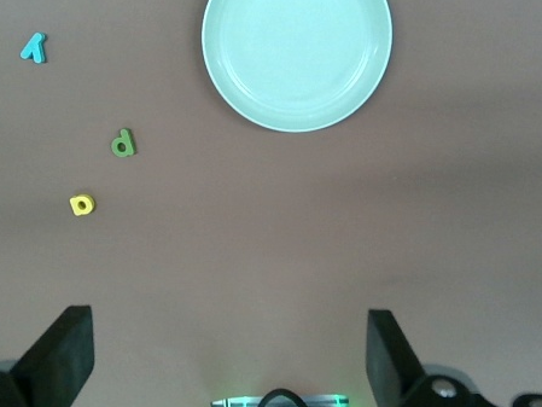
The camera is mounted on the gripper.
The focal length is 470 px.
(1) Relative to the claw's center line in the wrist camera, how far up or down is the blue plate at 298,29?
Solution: up by 14.8 cm
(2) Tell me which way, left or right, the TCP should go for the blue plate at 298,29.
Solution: right
